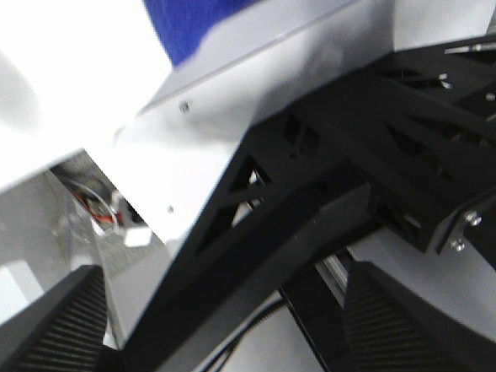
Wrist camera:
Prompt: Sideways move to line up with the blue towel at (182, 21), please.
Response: left: 1.2 cm

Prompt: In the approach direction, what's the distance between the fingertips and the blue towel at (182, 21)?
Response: 3.0 cm

